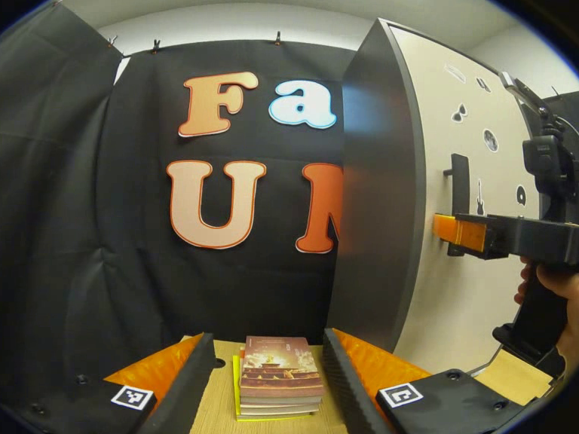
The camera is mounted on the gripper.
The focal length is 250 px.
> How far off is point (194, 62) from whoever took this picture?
Approximately 30.1 inches.
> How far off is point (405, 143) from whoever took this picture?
Approximately 13.2 inches.
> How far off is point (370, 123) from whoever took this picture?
Approximately 19.1 inches.
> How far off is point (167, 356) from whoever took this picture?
Approximately 3.8 inches.
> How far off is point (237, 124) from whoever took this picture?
Approximately 30.3 inches.
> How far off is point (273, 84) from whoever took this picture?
Approximately 31.2 inches.
